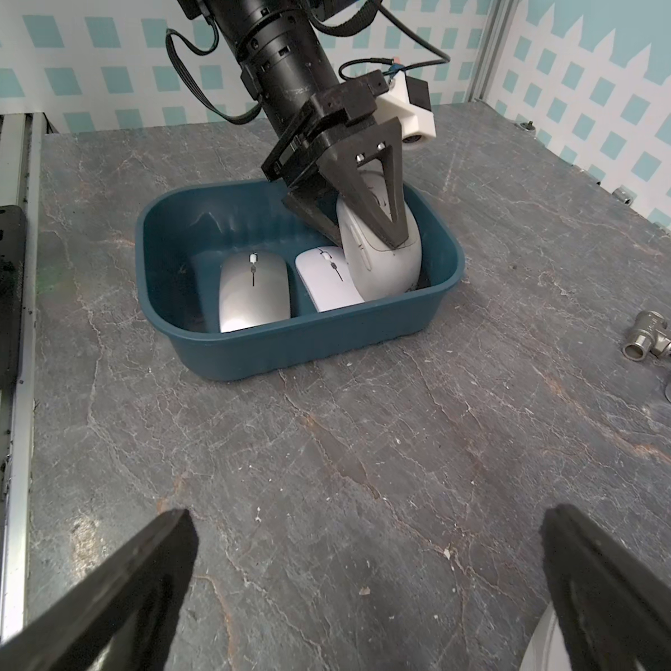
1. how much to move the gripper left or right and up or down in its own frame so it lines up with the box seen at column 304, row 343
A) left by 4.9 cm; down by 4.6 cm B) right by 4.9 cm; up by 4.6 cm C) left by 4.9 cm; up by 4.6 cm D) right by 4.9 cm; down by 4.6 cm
A)
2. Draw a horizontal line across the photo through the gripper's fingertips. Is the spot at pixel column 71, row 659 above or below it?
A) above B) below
B)
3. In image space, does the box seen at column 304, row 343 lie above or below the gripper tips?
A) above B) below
A)
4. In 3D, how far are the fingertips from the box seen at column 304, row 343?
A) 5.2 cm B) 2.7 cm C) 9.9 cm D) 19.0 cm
D)
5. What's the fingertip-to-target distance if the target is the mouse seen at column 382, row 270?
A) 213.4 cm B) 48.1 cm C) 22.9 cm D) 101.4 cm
C)
